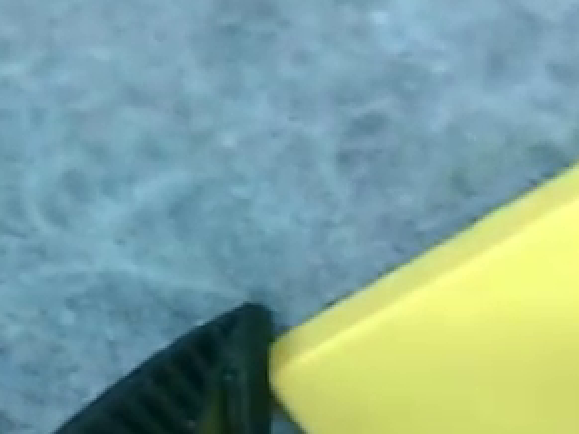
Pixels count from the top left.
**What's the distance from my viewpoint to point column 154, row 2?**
About 101 mm from the camera.

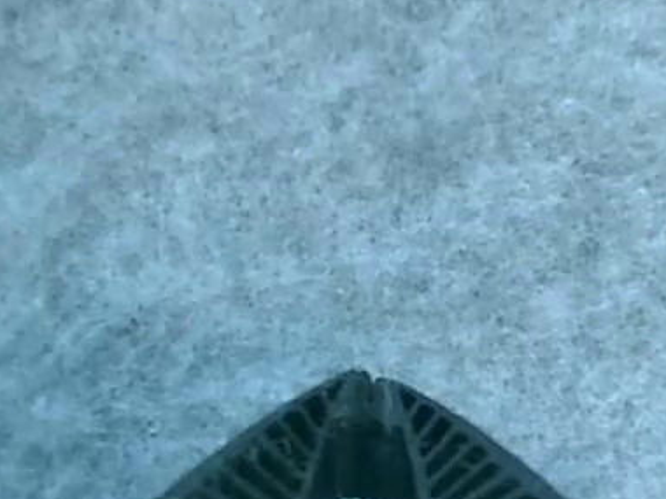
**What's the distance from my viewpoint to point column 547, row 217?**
About 135 mm from the camera.

